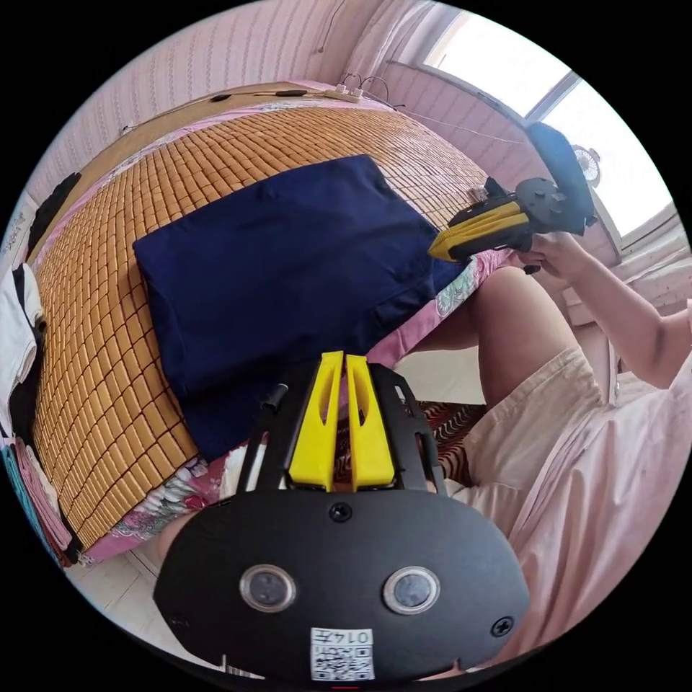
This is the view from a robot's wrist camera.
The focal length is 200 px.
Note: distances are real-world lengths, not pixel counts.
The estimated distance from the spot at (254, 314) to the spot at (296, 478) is 19.0 cm.
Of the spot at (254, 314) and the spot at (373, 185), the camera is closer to the spot at (254, 314).
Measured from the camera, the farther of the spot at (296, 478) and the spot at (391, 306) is the spot at (391, 306).
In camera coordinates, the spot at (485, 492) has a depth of 16.7 cm.
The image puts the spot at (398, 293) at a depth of 25.5 cm.
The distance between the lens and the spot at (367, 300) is 24.0 cm.
